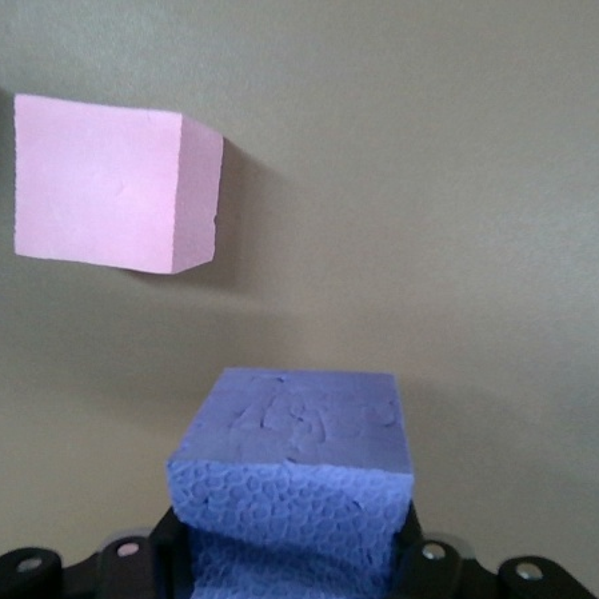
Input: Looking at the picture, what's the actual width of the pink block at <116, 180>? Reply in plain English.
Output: The pink block at <116, 180> is roughly 8.0 cm across.
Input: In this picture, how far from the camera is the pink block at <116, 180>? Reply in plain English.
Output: The depth of the pink block at <116, 180> is 19.1 cm.
